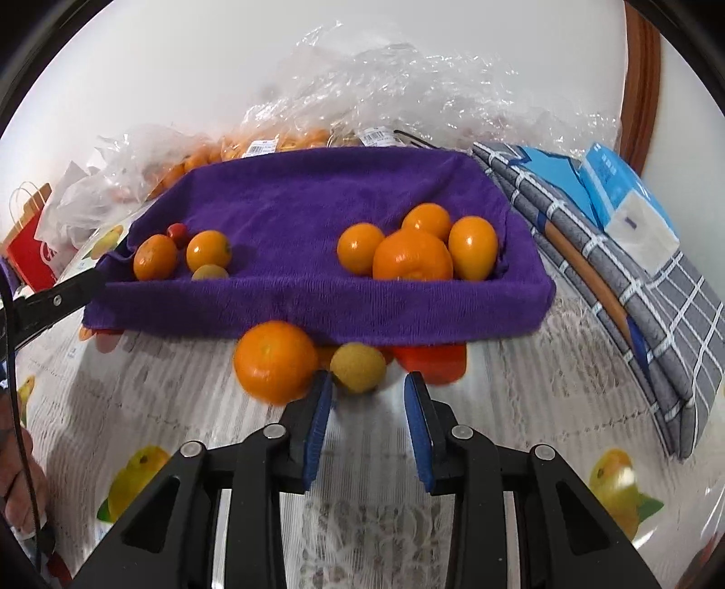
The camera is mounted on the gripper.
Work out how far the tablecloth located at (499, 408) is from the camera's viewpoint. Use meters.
About 0.121 m
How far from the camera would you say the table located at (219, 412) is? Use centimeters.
About 12.2 cm
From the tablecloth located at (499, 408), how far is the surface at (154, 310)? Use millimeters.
About 206 mm
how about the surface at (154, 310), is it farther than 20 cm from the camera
Nope
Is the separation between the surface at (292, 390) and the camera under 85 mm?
Nope
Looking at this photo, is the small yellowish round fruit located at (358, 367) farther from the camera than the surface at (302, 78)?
Nope
